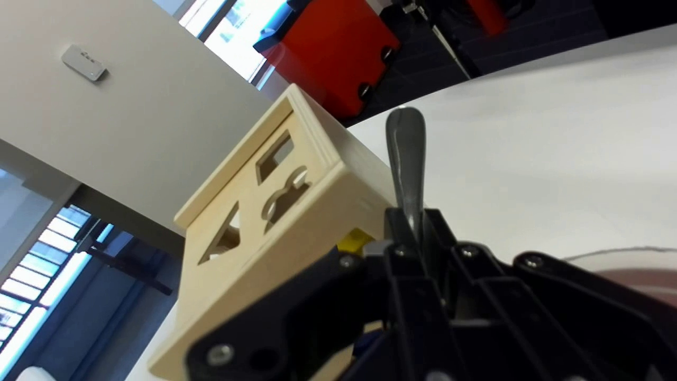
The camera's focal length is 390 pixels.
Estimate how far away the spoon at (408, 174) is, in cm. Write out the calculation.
Physical size ≈ 1.4 cm
Edge pixels: (392, 174), (424, 174)
Size in the image = 424 − 392 = 32 px
Depth = focal length × physical size / size in the image = 390 × 1.4 / 32 = 17.1 cm
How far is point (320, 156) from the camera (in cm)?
17.7
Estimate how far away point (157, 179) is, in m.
1.471
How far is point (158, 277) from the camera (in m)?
2.561
